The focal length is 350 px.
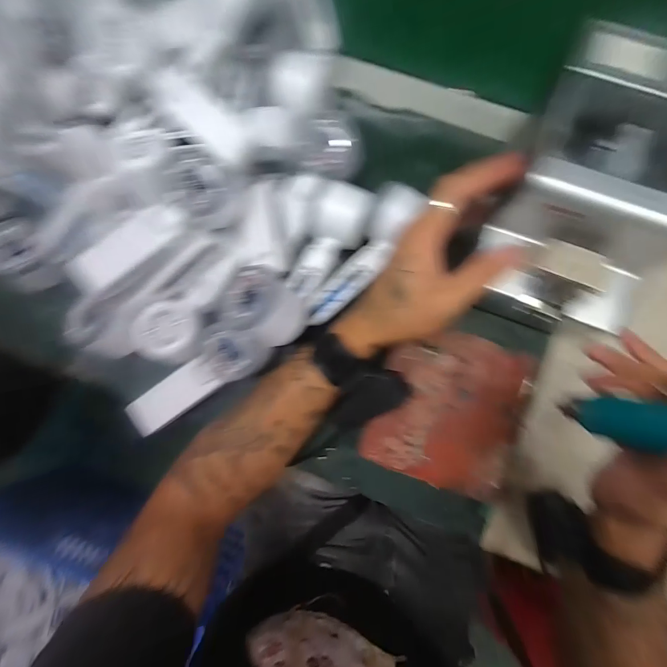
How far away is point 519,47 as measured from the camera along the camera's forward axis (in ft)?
1.576

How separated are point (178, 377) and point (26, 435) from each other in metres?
0.502

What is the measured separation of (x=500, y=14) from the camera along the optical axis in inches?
18.55

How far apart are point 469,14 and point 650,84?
0.389 metres

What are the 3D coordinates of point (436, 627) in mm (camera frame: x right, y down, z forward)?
(126, 358, 424)

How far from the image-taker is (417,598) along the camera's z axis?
43.2cm

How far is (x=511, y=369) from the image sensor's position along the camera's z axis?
339 mm

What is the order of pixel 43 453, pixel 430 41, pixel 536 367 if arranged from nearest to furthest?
pixel 536 367 < pixel 430 41 < pixel 43 453

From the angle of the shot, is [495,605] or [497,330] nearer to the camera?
[497,330]

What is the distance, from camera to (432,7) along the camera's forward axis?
1.615 ft

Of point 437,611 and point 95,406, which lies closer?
point 437,611

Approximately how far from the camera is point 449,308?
0.260 metres

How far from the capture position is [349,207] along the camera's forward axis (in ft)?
1.092

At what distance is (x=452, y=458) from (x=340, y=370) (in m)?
0.137

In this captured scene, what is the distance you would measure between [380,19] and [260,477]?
638 mm

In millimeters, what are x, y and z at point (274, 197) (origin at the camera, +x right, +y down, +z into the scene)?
(-60, -139, 355)

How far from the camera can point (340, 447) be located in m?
0.366

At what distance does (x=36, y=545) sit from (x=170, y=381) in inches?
25.41

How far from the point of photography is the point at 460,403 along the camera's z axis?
32.5cm

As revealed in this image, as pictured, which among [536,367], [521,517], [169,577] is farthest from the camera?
[536,367]

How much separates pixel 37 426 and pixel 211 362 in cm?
54.7

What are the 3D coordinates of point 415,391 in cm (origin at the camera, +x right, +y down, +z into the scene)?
(7.7, 5.5, 32.9)
